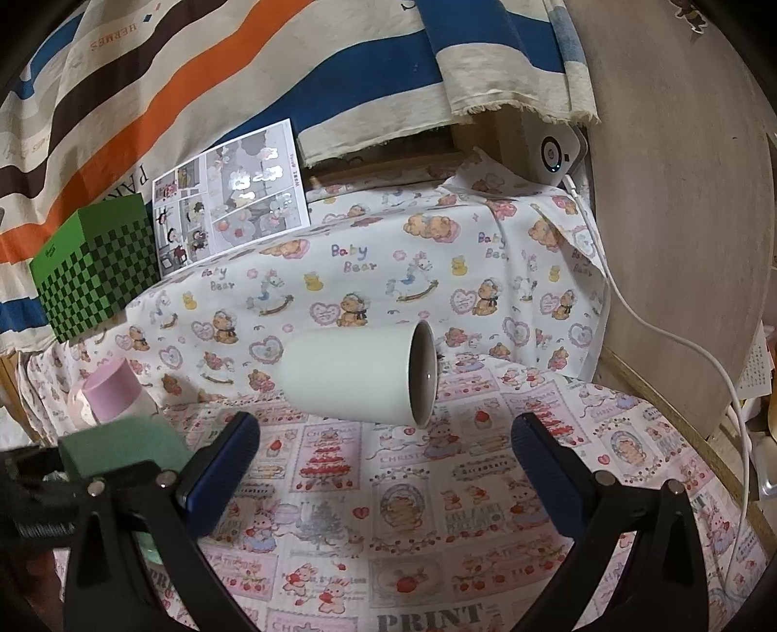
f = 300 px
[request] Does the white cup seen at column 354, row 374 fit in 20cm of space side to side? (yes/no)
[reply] yes
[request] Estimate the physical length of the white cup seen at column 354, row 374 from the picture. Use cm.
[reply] 12.8cm
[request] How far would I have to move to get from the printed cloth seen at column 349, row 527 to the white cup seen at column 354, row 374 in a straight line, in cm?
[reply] 10.3cm
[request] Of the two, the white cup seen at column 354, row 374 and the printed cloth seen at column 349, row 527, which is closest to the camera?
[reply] the printed cloth
